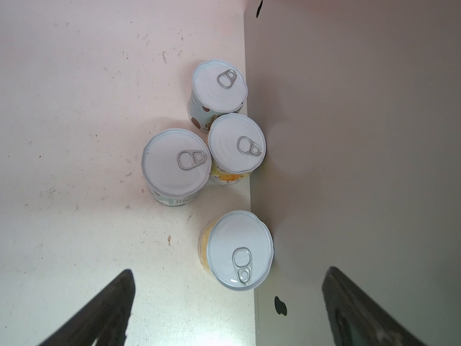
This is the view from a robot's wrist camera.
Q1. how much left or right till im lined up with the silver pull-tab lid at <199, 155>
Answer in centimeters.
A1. Left by 3.0 cm.

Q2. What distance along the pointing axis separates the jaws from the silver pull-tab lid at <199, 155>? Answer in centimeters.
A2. 15.0 cm.

